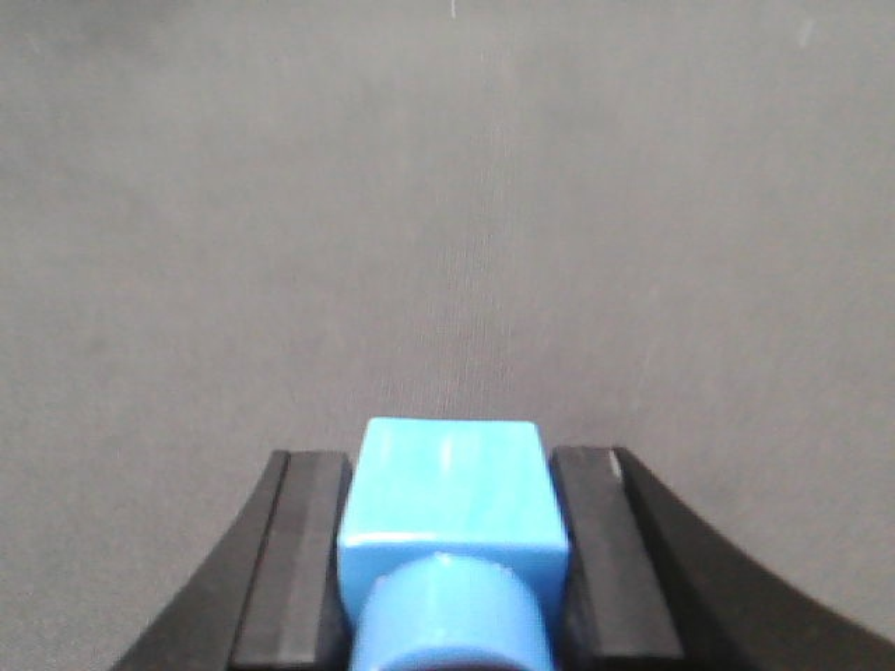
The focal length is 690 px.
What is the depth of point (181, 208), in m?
0.506
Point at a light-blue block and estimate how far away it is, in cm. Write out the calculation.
Position in the image: (455, 488)
Edge pixels: (341, 522), (560, 517)
Size in pixels = √((560 - 341)² + (522 - 517)²) = 219 px
Actual size ≈ 3.0 cm
Distance = focal length × actual size / size in pixels = 690 × 3.0 / 219 = 9.5 cm
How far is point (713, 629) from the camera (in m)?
0.073
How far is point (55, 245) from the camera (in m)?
0.491
